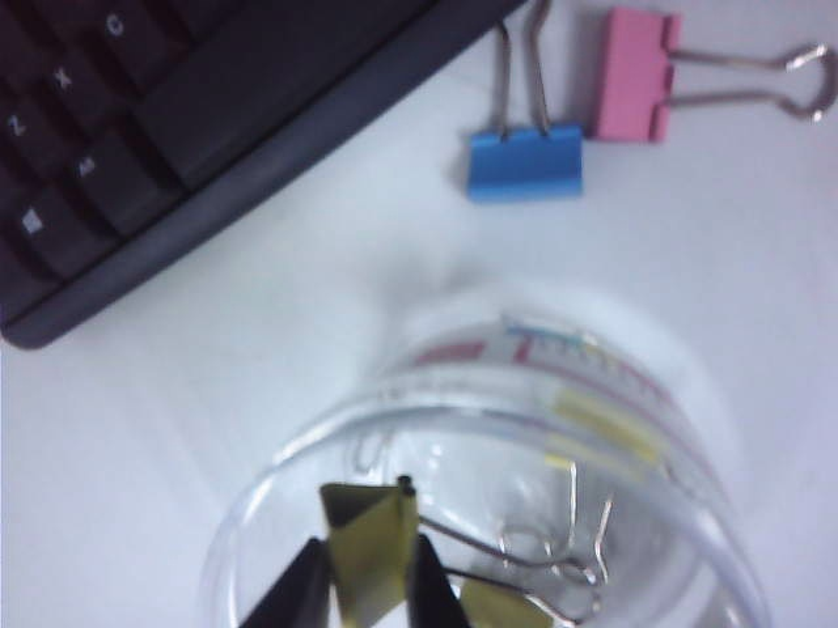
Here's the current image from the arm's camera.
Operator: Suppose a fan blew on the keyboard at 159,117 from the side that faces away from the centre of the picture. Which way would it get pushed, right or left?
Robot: right
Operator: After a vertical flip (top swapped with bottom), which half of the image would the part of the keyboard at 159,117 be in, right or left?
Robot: left
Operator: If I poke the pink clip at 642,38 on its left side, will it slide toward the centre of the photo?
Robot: no
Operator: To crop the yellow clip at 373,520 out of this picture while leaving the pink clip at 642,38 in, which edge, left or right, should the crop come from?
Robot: left
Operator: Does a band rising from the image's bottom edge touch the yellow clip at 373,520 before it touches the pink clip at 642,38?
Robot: yes
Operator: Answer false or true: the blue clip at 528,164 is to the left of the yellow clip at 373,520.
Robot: false
